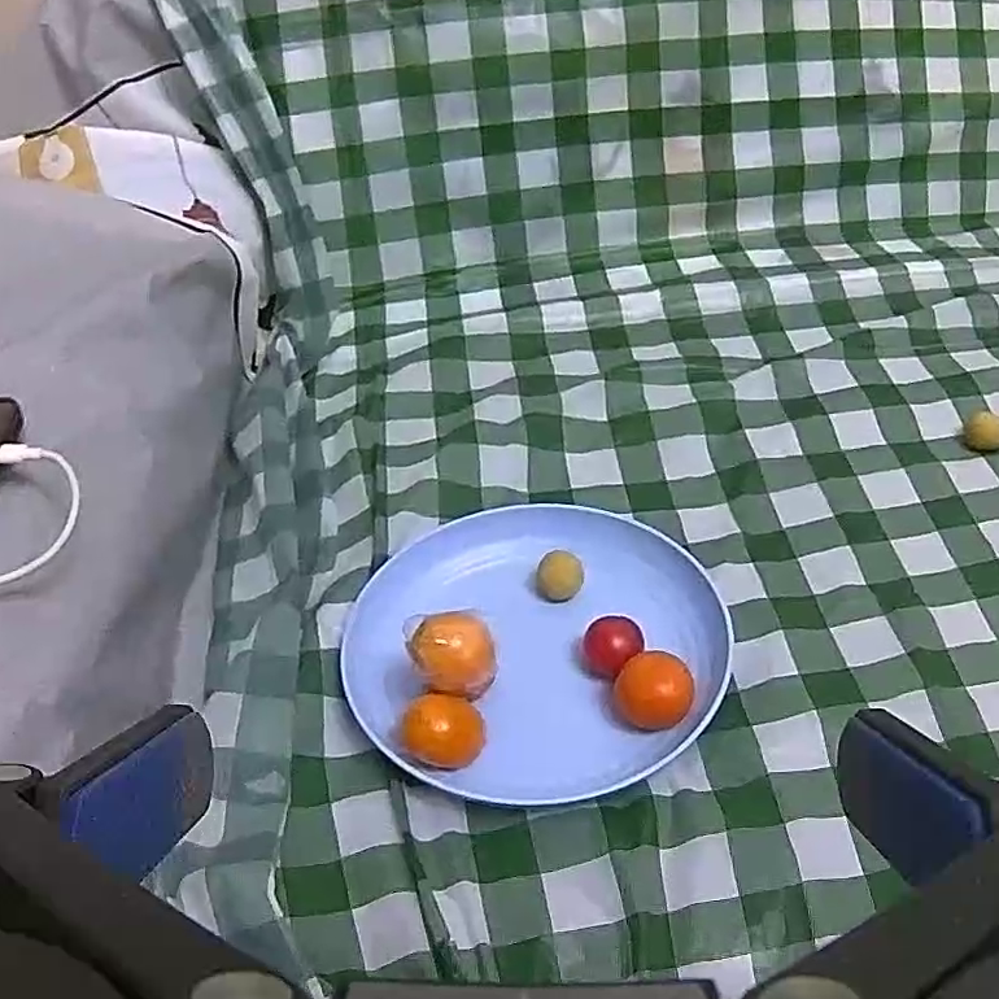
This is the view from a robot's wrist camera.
If a tape measure were stretched from the red fruit seen at (611, 646) to the wrapped orange fruit seen at (453, 651), which way would it unroll in the image, left or right?
Answer: left
Trading the positions of the wrapped orange fruit seen at (453, 651) and the red fruit seen at (611, 646), which of them, the wrapped orange fruit seen at (453, 651) or the red fruit seen at (611, 646), moves to the right?
Answer: the wrapped orange fruit
If a lidar swept both from the same distance, which of the wrapped orange fruit seen at (453, 651) or the light blue plate seen at (504, 771) would it hit with more beams?
Answer: the light blue plate
